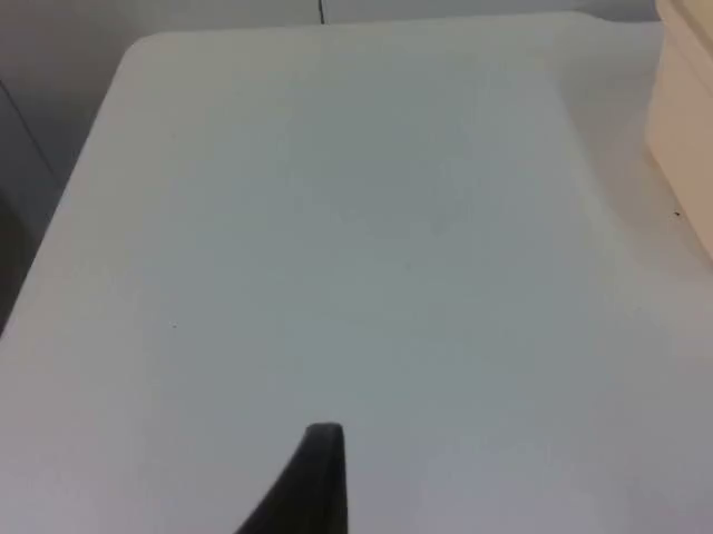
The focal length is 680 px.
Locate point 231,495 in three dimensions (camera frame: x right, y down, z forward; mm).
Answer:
(-74, 123, 391)

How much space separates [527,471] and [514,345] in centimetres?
8.9

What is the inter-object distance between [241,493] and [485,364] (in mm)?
171

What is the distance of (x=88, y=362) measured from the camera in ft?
1.520

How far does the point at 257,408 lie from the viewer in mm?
429

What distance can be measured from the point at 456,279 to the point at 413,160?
14.2cm

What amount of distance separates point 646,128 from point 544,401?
0.283 m

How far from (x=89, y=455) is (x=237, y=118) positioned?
1.156 feet

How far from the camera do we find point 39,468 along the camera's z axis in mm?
410

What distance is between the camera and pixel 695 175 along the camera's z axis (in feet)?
1.633

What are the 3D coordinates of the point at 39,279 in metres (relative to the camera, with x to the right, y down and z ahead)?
(-0.243, 0.000, 0.521)

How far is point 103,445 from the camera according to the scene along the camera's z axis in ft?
1.375

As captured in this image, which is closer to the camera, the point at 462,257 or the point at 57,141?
the point at 462,257

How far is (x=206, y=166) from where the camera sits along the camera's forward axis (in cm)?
60.2

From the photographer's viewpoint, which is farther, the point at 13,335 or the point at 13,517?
the point at 13,335

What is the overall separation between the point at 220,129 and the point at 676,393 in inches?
17.44

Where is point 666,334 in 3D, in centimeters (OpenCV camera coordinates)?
(20.0, 3.6, 45.1)

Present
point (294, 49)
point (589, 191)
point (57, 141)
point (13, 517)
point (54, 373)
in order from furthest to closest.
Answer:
point (57, 141)
point (294, 49)
point (589, 191)
point (54, 373)
point (13, 517)

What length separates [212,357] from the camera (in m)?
0.459

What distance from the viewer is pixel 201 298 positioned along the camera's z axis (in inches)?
19.52

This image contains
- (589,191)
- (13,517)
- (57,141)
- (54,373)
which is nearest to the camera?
(13,517)

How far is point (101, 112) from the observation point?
67.0cm

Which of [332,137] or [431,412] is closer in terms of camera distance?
[431,412]
